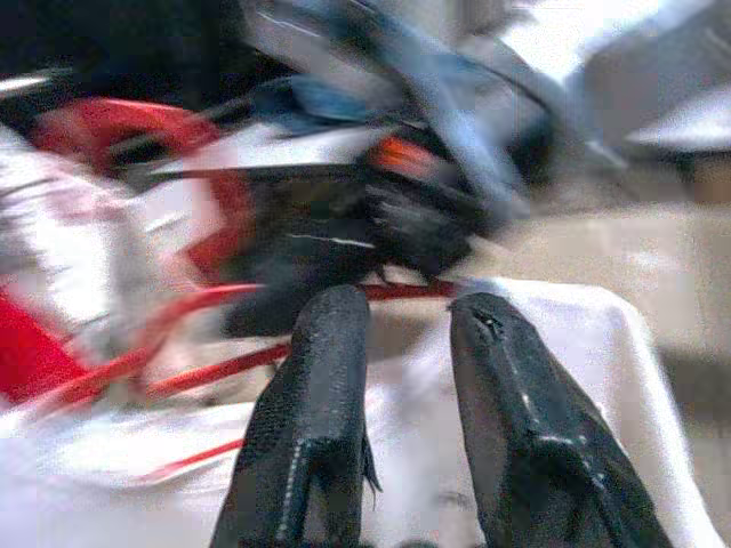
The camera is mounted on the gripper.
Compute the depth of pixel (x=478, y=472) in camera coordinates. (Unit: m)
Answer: Depth: 0.074 m.
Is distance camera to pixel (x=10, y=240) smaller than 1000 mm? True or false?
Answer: True
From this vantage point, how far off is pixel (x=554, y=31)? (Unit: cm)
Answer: It's roughly 17.0 cm from the lens.
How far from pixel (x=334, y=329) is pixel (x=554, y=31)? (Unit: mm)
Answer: Around 154 mm.
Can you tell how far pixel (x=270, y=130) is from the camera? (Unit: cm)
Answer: 95.0 cm.
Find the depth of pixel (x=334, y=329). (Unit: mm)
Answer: About 77 mm.
